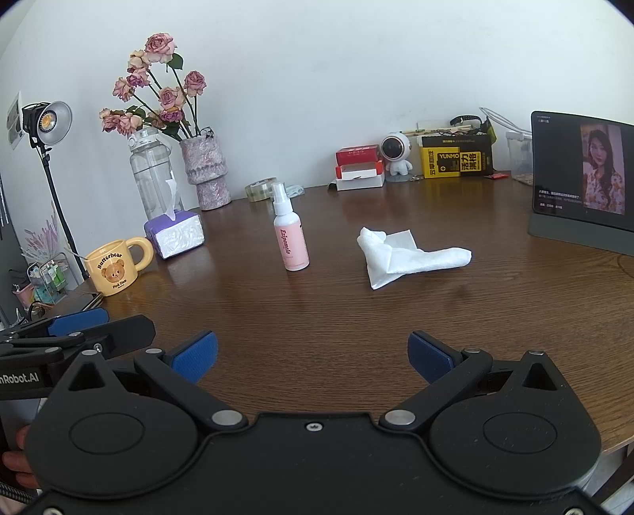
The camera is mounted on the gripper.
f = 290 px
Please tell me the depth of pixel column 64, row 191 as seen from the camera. approximately 115.3 cm
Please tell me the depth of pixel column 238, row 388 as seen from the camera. approximately 22.1 cm
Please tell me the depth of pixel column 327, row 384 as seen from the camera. approximately 21.0 cm
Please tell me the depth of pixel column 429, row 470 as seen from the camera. approximately 3.9 cm
